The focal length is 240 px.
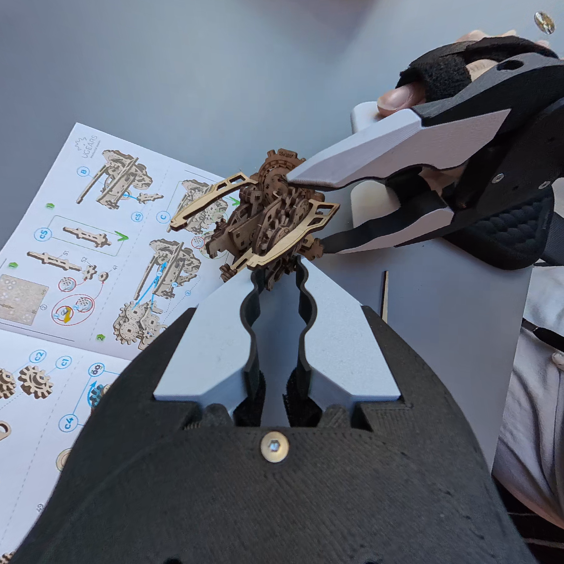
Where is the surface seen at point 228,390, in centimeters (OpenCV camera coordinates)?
(-1.5, 3.1, 6.8)

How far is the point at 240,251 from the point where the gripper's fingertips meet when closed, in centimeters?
2.6

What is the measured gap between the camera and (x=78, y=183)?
17.2cm

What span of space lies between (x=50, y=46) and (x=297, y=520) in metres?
0.319

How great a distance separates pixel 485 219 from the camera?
0.225 metres

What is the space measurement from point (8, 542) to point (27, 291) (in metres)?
0.143

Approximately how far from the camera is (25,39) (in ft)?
0.587

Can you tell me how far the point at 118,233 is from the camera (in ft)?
0.565

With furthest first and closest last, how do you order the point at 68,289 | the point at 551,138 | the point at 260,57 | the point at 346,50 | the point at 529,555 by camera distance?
the point at 346,50 → the point at 260,57 → the point at 68,289 → the point at 551,138 → the point at 529,555

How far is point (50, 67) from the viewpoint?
0.180 meters

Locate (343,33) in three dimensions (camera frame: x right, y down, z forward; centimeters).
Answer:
(6.5, -26.0, 24.8)

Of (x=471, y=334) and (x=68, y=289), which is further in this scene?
(x=471, y=334)

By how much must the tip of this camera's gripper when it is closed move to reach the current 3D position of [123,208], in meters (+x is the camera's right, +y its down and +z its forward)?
(-0.117, -0.040, 0.023)

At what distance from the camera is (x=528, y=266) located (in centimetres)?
25.2

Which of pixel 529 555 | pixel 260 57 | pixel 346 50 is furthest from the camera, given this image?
pixel 346 50

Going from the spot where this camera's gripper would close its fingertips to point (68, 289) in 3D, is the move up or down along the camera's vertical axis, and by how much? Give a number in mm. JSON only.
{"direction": "down", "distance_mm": 19}

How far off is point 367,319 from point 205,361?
59 millimetres

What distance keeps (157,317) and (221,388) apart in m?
0.124

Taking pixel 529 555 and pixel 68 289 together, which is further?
pixel 68 289

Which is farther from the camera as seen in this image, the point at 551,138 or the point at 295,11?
the point at 295,11

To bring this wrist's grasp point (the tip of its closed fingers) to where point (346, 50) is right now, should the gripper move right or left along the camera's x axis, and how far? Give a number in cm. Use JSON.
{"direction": "right", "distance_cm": 6.8}

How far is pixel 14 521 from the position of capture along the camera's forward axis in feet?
0.443

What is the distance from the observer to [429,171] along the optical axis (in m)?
0.168

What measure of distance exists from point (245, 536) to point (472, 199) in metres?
0.195

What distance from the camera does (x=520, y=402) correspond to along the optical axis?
0.269m

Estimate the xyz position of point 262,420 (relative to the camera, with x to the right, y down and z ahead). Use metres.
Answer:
(-0.014, 0.101, 0.174)

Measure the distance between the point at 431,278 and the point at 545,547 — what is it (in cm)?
50.2
